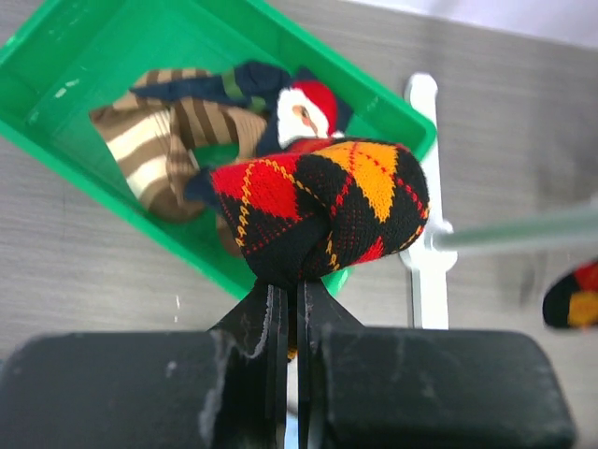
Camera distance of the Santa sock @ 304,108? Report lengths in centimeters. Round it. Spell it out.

Thirty-six centimetres

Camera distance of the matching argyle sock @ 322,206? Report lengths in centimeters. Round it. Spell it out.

Eleven centimetres

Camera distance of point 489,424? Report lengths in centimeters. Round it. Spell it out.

Three centimetres

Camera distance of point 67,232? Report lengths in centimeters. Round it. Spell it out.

Thirty-seven centimetres

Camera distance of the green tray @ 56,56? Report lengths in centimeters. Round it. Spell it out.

Thirty-six centimetres

